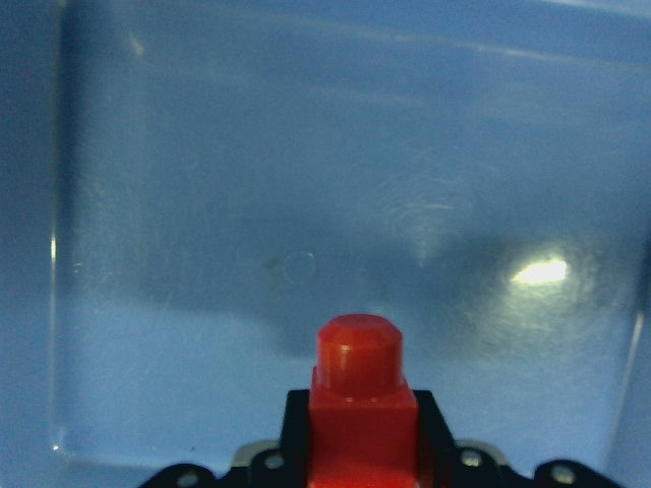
What distance separates point (262,119) from point (561,337)? Answer in centimetres. Reply in plain English.
18.4 cm
What distance separates point (261,312) from point (97,433)? Answer in centimetres. Reply in plain English.
10.3 cm
What distance separates point (438,459) from point (58,63)? Answer in centimetres. Reply in plain English.
21.1 cm
